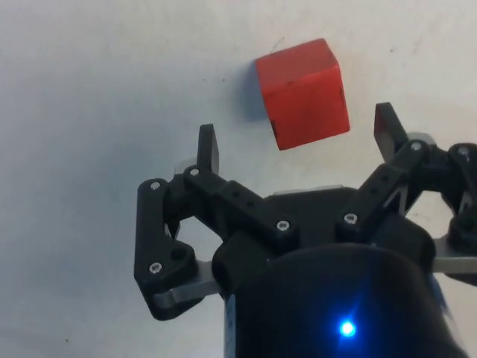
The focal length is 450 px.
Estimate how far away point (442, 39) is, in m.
0.318
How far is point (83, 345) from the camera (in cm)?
50.4
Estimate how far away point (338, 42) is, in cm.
31.5
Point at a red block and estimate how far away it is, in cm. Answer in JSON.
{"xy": [300, 81], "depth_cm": 27.7}
